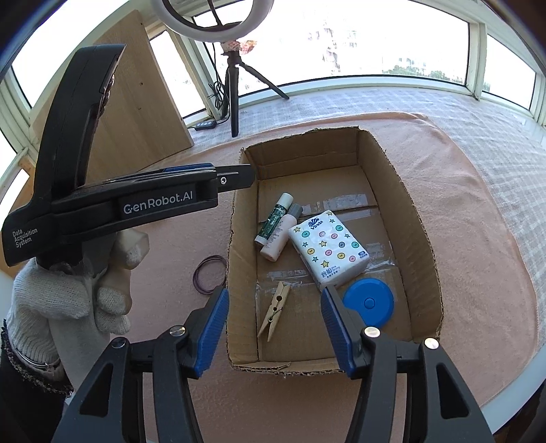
[request] Please verify whether the lens is less than 0.2 m from the point at (288,55). Yes or no?
[reply] no
[request] Does the point at (312,100) fall at a range of less than 0.3 m from the camera? Yes or no?
[reply] no
[request] In this picture, how far from the camera is the point at (339,156)?
[reply] Somewhere near 0.272 m.
[request] Next, the distance between the point at (338,333) and the point at (351,221).
[reply] They're about 0.179 m apart.
